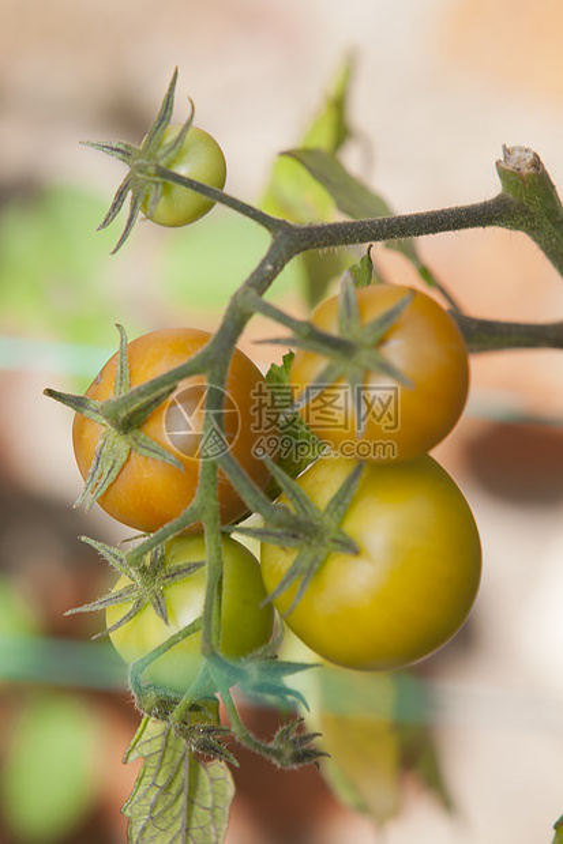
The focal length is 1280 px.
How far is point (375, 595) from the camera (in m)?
0.271
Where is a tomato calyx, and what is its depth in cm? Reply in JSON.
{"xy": [117, 428], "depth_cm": 27.8}
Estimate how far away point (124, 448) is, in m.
0.284
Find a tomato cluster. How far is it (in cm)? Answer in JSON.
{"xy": [352, 417], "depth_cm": 26.0}
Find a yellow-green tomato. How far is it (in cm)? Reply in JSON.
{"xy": [387, 566], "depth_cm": 27.1}
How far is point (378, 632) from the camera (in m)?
0.273
